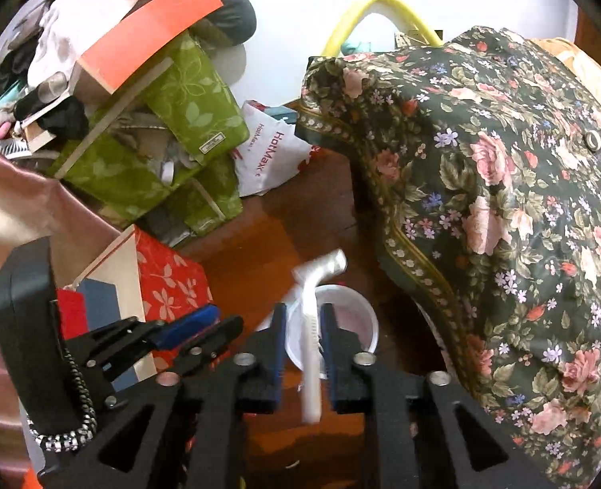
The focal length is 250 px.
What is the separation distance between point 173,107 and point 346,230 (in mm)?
554

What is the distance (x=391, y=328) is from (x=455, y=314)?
35.3 cm

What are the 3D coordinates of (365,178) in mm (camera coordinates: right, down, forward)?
(104, -106, 373)

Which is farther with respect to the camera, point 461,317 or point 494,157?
point 461,317

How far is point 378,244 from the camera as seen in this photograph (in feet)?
1.066

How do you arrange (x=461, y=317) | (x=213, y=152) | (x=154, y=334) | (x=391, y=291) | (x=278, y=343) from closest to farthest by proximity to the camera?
1. (x=278, y=343)
2. (x=154, y=334)
3. (x=461, y=317)
4. (x=213, y=152)
5. (x=391, y=291)

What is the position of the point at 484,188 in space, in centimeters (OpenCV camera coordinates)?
(17.7, -5.5, 18.4)

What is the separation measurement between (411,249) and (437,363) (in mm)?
434

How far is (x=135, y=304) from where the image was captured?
0.412m

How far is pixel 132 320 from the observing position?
14.3 cm

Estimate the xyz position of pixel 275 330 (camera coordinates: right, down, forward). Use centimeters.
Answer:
(-1.0, 3.6, 9.9)

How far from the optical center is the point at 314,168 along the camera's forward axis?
32.92 inches

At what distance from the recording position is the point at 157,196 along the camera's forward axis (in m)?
0.513

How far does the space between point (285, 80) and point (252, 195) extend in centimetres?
48.7

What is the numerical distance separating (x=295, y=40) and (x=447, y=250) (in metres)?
0.885

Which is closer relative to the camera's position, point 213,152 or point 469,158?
point 469,158

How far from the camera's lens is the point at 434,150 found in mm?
214

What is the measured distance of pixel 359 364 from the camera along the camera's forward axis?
0.075 metres

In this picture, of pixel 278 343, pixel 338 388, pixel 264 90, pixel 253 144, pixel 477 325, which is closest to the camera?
pixel 338 388

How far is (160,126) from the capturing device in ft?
1.290

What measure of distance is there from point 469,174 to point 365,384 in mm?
220

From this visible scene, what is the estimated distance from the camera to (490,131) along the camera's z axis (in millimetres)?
177

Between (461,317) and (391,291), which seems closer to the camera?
(461,317)
